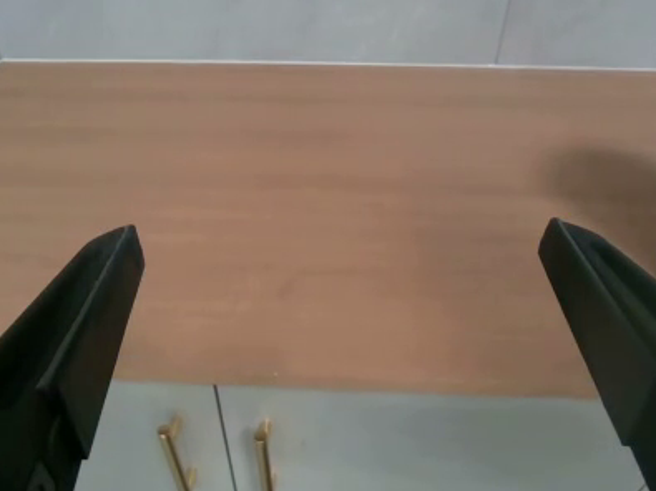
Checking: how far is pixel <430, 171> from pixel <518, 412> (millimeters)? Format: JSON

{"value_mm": 287}

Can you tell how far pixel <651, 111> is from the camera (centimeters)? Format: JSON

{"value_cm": 75.9}

